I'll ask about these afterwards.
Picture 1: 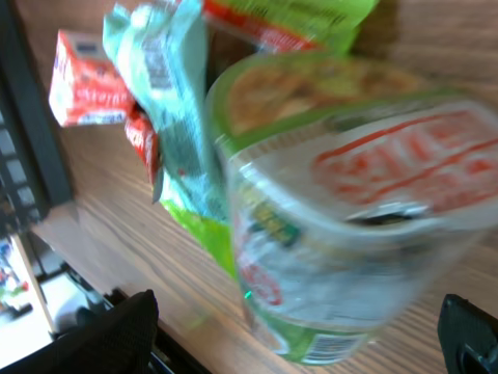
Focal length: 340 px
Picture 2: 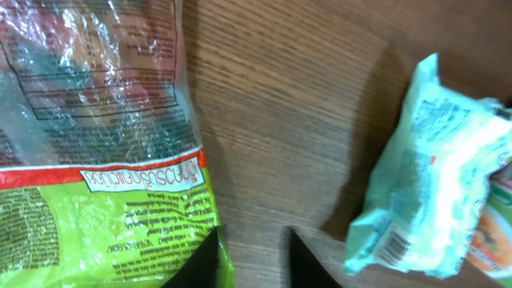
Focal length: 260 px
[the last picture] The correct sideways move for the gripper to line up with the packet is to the right.
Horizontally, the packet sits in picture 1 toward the left.
